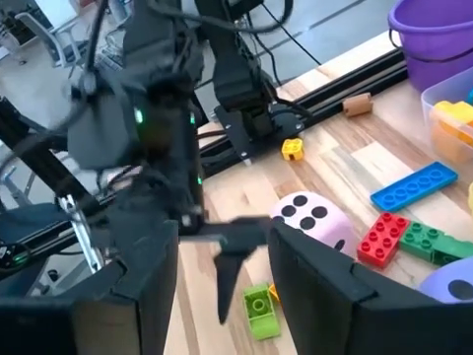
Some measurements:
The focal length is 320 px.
Operator: Which side of the frame, left or right, would you cut away to lose the pink die at pixel column 304, row 210 while keeping the blue block at pixel column 436, row 177?
Robot: left
Operator: If this photo were rotated 180 degrees, would the purple die at pixel column 471, row 280 end up right of centre?
Robot: no
Operator: If we want the pink die at pixel column 304, row 210 and the blue block at pixel column 436, row 177 less likely to touch, which way should the pink die at pixel column 304, row 210 be nudged sideways in the picture, left or right?
Robot: left
Operator: If you cut the photo in half but wanted to keep the purple die at pixel column 471, row 280, which half would you keep, left or right?
Robot: right
Operator: If a vertical crop line were drawn between the green block at pixel column 258, row 304 and the red block at pixel column 376, row 249, which side, right or left, should you keep to retain the red block at pixel column 376, row 249?
Robot: right
Operator: Does `assert z(the green block at pixel column 258, row 304) >= z(the purple die at pixel column 471, row 280)` pass, with z the distance along the camera's optical axis?
Robot: yes
